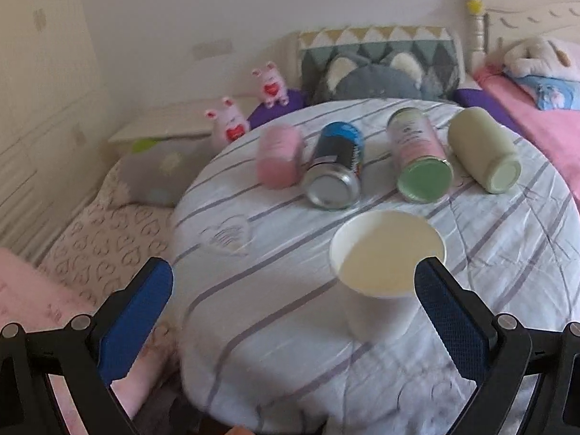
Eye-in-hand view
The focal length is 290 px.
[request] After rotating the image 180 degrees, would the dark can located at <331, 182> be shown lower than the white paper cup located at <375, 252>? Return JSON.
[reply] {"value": "yes"}
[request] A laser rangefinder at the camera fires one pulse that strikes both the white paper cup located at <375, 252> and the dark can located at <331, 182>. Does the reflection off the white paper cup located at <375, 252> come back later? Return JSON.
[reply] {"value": "no"}
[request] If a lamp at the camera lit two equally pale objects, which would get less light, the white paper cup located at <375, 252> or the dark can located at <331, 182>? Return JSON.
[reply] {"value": "the dark can"}
